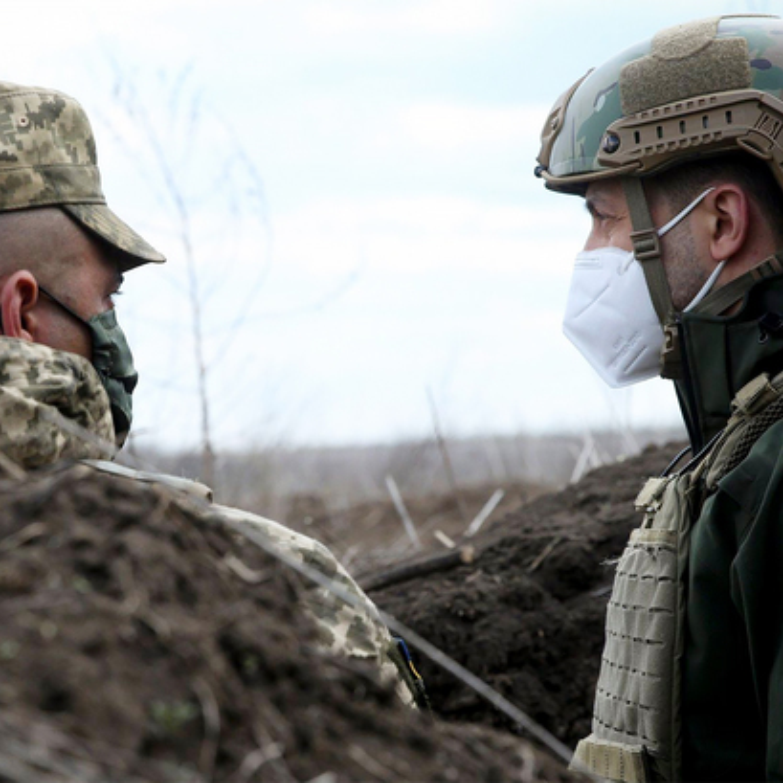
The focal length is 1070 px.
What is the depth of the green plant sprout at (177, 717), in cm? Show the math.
Opposite edges: (149, 715), (199, 715)
Real size ~ 5.4 cm
Size in pixels = 199 - 149 = 50 px
Depth = focal length * real size / size in pixels = 1070 * 5.4 / 50 = 115.6 cm
